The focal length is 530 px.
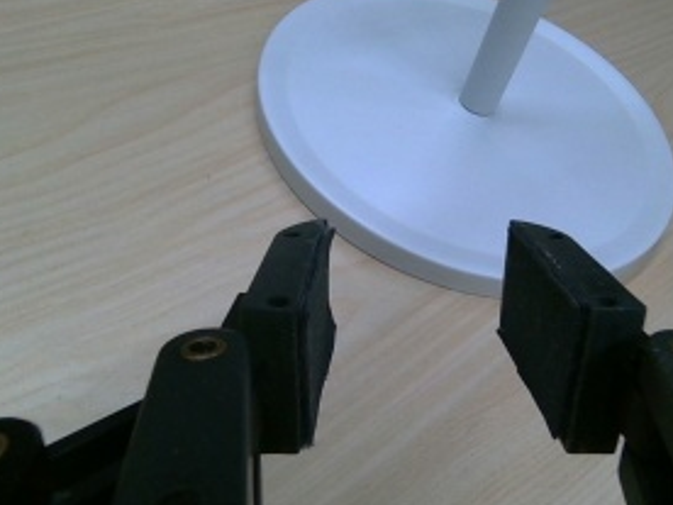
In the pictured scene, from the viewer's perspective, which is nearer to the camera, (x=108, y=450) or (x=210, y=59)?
(x=108, y=450)

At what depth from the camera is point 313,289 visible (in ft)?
0.293

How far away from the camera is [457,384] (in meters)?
0.180

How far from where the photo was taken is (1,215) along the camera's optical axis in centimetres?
19.4

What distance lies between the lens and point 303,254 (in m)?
0.097

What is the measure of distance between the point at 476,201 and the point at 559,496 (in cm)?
11.5

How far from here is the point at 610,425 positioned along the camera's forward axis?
0.258 feet

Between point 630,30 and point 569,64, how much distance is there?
105 mm

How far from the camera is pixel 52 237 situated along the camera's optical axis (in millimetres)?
191

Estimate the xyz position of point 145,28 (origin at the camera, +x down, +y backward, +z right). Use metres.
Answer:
(-0.108, -0.266, -0.092)

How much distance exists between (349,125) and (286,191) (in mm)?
42

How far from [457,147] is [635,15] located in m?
0.240

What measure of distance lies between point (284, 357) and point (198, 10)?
0.830ft

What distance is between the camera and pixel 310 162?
21.5cm

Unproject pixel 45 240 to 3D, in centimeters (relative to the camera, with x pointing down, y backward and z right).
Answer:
(-0.4, -19.1, -10.0)

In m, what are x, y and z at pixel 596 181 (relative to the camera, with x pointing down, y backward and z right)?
(-0.033, -0.237, 0.121)

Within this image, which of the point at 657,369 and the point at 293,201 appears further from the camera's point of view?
the point at 293,201

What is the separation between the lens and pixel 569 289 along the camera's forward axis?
0.259ft

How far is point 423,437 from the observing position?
167 millimetres

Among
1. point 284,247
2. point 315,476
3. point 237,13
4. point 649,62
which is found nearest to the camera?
point 284,247

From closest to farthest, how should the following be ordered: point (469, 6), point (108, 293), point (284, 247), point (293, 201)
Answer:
point (284, 247) < point (108, 293) < point (293, 201) < point (469, 6)

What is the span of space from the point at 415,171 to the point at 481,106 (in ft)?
0.184

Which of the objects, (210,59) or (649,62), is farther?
(649,62)
